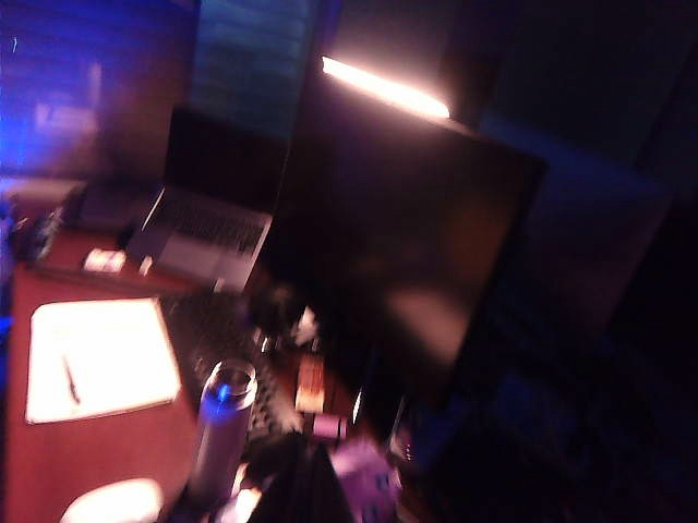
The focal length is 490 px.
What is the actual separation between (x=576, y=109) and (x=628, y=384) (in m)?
1.342

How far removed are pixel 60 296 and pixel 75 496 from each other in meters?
0.496

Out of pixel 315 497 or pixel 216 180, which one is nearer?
pixel 315 497

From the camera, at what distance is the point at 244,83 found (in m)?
1.405

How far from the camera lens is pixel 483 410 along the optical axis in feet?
3.333

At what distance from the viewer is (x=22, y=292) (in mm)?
1012

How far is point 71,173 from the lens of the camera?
4.560 feet

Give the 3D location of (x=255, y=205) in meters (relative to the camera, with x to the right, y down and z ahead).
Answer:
(-0.266, -0.146, 1.325)

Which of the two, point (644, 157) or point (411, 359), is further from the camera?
point (644, 157)

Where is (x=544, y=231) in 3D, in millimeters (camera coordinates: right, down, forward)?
(491, -74, 1289)

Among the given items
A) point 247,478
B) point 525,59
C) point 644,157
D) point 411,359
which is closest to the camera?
point 247,478

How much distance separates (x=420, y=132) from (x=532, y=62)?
50.42 inches

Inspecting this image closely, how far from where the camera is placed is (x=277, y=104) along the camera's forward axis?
1460mm

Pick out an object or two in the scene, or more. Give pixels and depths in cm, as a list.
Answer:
- laptop (207, 223): 128.7 cm
- bottle (221, 433): 65.0 cm
- white sheet (98, 356): 89.6 cm

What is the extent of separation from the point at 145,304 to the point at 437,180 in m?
0.687

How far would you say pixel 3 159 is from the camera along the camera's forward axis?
1.317 metres

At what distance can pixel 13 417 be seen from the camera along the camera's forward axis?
0.742m

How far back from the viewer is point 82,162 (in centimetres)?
138.5
